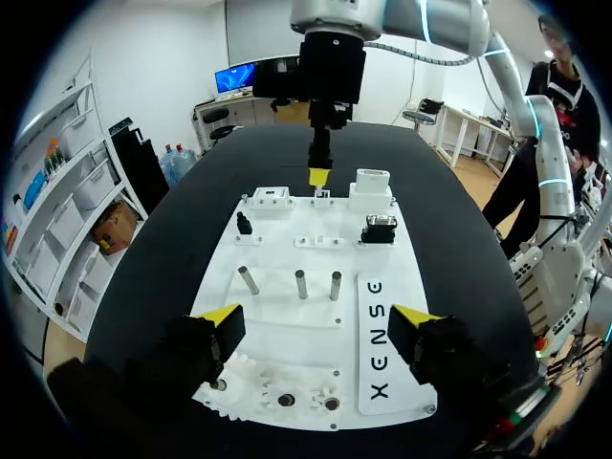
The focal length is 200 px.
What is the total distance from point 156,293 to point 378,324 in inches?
10.69

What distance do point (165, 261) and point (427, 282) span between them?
352 mm

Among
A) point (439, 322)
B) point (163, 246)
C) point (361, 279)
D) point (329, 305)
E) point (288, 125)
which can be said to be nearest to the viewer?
point (439, 322)

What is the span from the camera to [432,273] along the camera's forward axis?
0.689ft

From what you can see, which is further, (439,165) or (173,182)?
(173,182)

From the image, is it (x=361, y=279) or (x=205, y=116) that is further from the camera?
(x=205, y=116)

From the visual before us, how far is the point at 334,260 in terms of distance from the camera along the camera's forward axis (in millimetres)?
227

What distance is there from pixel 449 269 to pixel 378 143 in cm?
41.3

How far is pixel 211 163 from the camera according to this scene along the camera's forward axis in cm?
45.6

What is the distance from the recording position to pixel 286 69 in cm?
13.8

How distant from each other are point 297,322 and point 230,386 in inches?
3.40

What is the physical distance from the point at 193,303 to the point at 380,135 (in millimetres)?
644

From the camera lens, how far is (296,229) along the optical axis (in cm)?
26.5

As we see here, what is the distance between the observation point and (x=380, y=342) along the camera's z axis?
15.7cm

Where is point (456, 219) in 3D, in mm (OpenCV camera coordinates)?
(238, -24, 279)

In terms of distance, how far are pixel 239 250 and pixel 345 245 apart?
0.133 m

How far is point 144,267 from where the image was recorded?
227 mm

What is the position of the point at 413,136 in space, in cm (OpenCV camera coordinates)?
(34.5, -34.3, 58.9)

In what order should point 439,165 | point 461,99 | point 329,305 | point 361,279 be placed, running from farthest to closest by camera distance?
point 461,99 > point 439,165 > point 361,279 > point 329,305

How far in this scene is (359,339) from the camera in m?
0.161

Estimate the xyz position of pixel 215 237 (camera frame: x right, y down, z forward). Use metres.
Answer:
(-0.144, 0.006, 0.266)

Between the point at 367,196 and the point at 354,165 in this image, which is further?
the point at 354,165

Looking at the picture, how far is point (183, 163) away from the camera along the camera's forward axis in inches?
60.46
